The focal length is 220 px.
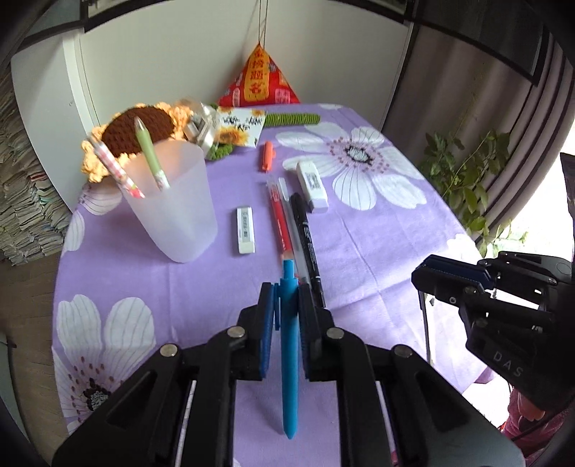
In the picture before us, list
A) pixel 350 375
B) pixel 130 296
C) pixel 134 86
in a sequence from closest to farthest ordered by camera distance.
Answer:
pixel 350 375
pixel 130 296
pixel 134 86

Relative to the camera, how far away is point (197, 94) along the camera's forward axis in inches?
19.74

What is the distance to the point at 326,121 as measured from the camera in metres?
0.40

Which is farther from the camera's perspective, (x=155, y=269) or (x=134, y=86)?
(x=134, y=86)

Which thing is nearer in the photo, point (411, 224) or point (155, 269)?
point (155, 269)

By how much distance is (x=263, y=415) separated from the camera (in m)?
0.13

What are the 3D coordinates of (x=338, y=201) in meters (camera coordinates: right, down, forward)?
(0.063, -0.042, 0.272)

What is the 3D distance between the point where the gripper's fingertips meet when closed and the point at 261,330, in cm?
5.2

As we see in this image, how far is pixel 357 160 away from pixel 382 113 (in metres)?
0.65

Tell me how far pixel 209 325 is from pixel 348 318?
124 millimetres

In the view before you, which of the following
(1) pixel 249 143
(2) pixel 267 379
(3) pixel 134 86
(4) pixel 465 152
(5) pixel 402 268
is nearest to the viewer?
(2) pixel 267 379

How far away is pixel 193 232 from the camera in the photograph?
18.4 centimetres

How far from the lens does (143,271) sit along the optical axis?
0.19m

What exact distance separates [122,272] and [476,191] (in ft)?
2.71

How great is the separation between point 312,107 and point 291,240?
0.37 metres

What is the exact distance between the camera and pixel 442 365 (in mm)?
156

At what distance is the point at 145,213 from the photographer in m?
0.14

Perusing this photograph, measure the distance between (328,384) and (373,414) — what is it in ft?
0.44

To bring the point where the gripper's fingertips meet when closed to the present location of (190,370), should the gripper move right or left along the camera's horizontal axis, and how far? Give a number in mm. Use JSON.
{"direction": "left", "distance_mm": 36}

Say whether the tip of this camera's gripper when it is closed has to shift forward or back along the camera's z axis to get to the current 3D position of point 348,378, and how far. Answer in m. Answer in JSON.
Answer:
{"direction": "back", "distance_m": 0.075}

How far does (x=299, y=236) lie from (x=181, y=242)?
118mm

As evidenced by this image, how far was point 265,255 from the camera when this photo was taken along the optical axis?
0.22 metres

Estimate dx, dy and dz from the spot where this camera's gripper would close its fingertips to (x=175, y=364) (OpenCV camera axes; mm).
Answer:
(-39, 10, -72)

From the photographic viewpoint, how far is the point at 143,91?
417mm

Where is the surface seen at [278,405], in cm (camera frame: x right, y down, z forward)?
(-0.8, 13.6, 13.7)

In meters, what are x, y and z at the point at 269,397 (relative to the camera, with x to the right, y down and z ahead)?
(-0.015, 0.130, 0.140)

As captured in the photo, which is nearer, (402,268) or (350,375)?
(350,375)
